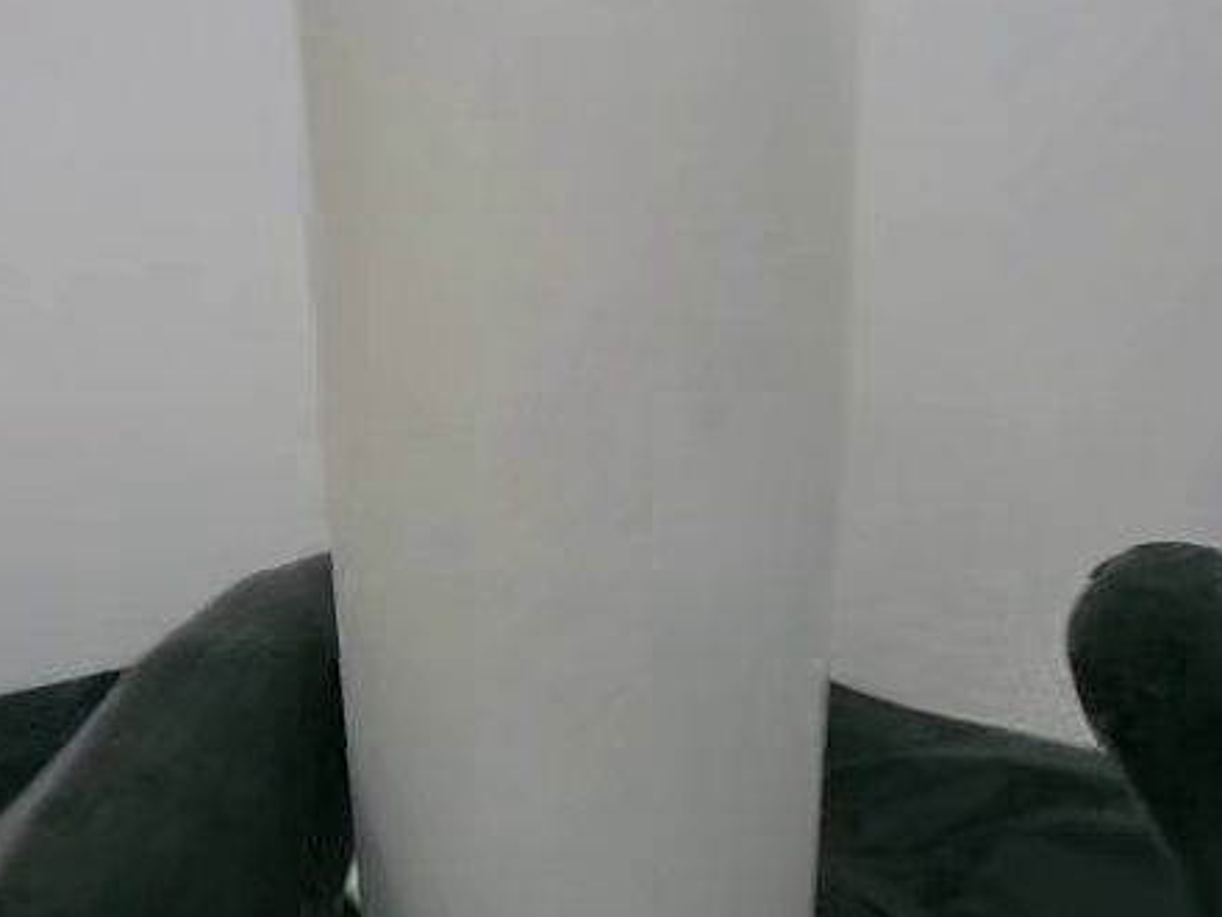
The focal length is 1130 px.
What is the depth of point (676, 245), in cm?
6.6
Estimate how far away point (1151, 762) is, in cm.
8.7
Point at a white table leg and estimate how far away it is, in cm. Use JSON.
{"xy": [567, 496], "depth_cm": 6.8}
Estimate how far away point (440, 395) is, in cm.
6.8
